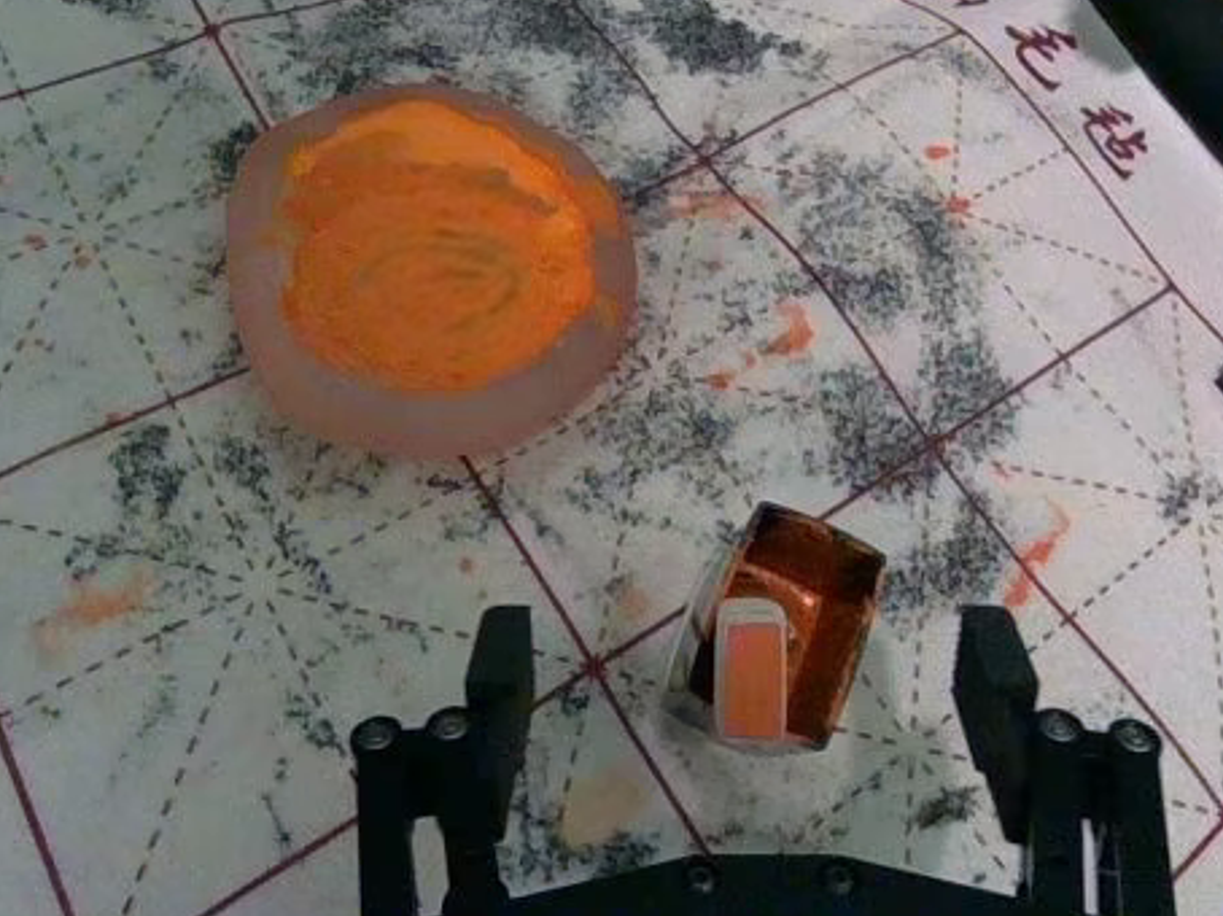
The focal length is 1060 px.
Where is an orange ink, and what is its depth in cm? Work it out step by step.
Location: (443, 265)
Edges: (285, 211), (593, 290)
Apparent span = sqrt((593 - 285)^2 + (290 - 211)^2) = 318 px
True span ≈ 7.5 cm
Depth = focal length * true span / apparent span = 1060 * 7.5 / 318 = 25.0 cm
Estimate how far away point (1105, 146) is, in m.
0.319
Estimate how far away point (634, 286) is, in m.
0.256
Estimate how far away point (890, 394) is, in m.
0.264
